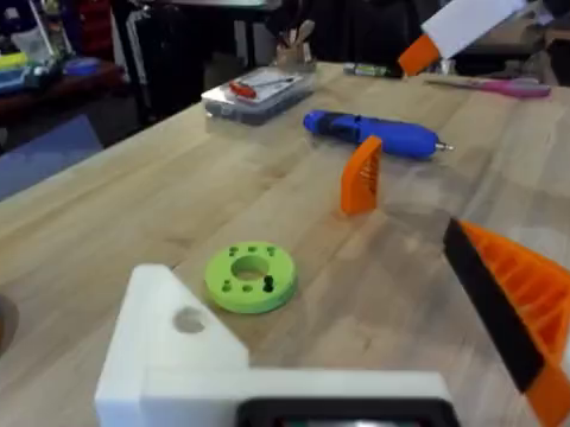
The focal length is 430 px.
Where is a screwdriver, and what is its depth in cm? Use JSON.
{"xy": [410, 140], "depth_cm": 59.1}
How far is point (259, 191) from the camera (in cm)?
57.7
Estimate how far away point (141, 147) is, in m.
0.724
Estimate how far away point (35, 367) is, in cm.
37.0
